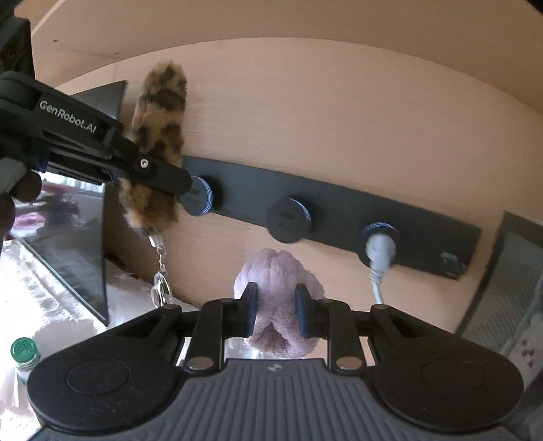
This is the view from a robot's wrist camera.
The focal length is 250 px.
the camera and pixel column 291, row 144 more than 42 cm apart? nope
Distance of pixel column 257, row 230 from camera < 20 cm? nope
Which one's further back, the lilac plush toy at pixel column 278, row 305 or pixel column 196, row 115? pixel column 196, row 115
